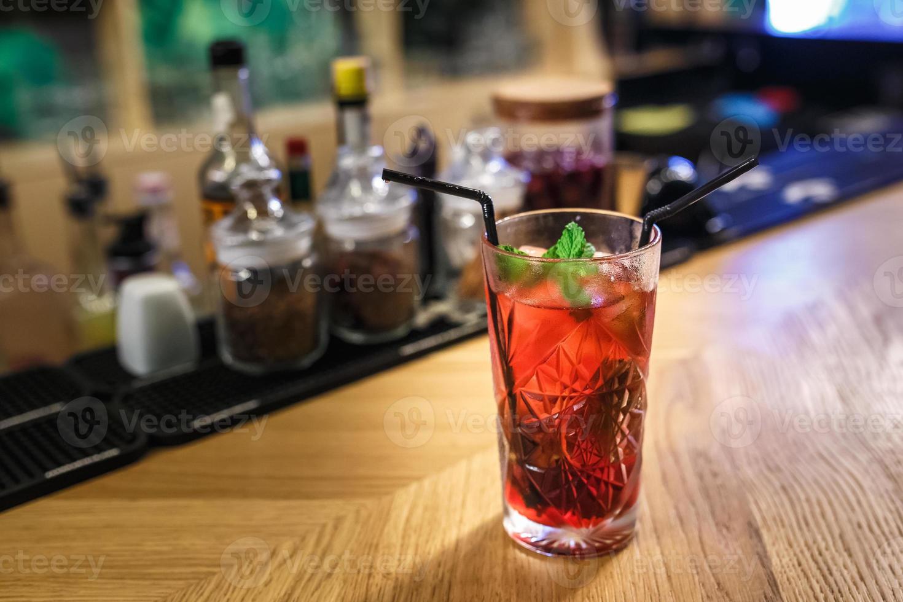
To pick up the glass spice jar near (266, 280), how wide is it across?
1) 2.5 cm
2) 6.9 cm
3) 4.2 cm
2) 6.9 cm

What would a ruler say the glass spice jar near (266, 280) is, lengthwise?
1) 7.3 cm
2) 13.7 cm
2) 13.7 cm

